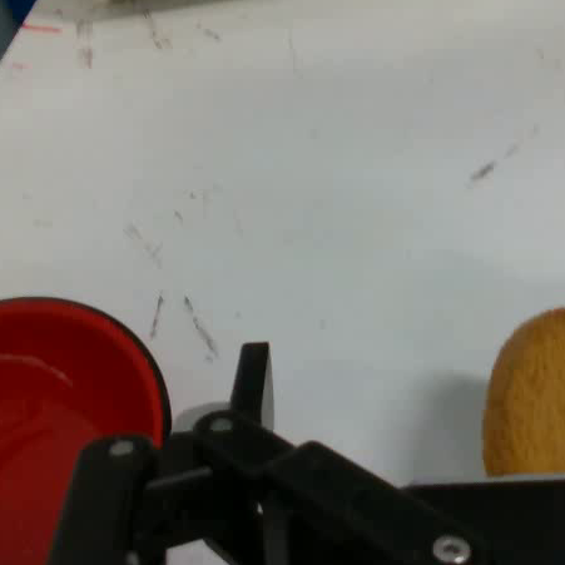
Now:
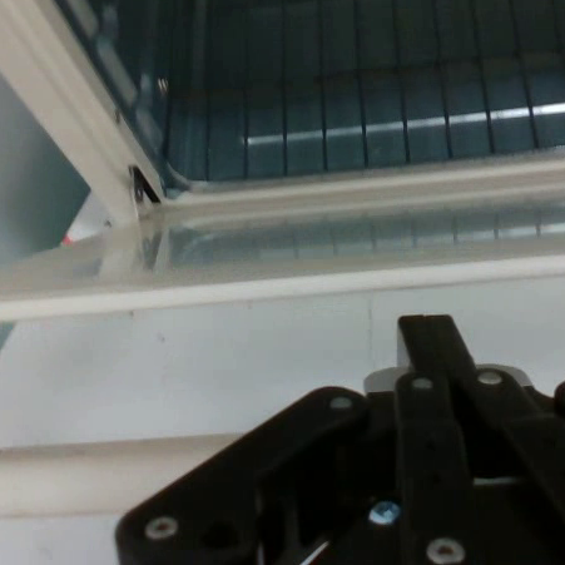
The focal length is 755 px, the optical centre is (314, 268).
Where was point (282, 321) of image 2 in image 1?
[211, 46]
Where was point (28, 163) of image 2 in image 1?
out of view
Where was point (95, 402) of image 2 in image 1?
[60, 112]
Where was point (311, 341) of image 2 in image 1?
[236, 54]
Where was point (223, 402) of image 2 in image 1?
[171, 97]
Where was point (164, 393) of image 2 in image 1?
[120, 98]
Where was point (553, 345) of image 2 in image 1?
[419, 33]
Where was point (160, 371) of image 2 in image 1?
[114, 86]
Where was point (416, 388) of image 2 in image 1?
on the gripper
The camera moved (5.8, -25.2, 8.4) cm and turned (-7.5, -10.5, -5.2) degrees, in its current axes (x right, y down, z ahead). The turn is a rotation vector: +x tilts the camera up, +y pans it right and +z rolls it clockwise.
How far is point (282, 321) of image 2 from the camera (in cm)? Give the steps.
In image 1: (211, 46)
Lens distortion: small
With the camera's turn undone = (211, 46) rotated by (7.5, 10.5, 5.2) degrees = (374, -67)
Parallax in y = -67 - 321 = -388 px
Pixels from centre = -67 - 268 = -335 px
Depth = (focal length * move down - pixels from centre * move ahead) / parallax = (755 * (-25.2) - (-335) * 8.4) / (-388) = (-19026 - (-2814)) / (-388) = -16212 / (-388) = 41.8 cm
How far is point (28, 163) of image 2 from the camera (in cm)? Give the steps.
In image 1: out of view, so can't triangulate
Estimated depth ~ 60.3 cm
